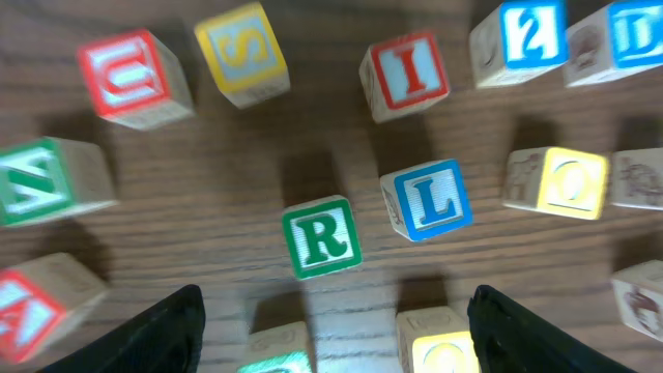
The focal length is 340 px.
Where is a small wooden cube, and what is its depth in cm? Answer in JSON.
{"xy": [130, 65], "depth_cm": 13.5}
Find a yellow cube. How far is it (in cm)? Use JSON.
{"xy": [235, 36], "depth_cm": 13.8}
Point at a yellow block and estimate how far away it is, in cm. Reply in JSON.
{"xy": [574, 176], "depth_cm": 15.2}
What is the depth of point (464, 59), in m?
0.177
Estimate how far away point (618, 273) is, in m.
0.186
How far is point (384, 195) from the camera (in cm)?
17.1
